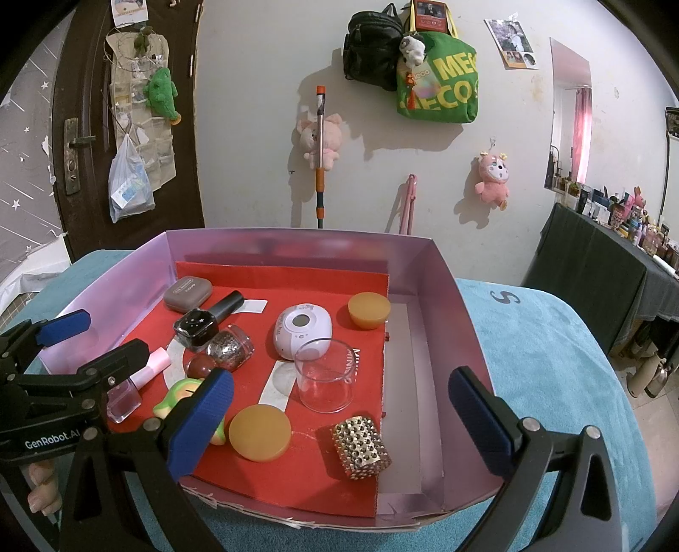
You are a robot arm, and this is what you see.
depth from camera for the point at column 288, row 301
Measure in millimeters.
260 millimetres

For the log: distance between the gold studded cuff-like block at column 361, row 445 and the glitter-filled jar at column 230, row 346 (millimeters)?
117 millimetres

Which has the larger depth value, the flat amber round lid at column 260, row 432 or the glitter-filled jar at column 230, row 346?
the glitter-filled jar

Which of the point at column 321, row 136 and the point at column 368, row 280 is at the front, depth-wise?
the point at column 368, row 280

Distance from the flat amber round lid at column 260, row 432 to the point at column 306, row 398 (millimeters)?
39 millimetres

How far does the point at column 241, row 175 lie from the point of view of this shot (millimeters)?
1110 millimetres

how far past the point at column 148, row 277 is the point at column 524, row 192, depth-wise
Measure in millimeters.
700 millimetres

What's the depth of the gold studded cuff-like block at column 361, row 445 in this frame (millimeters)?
118 millimetres

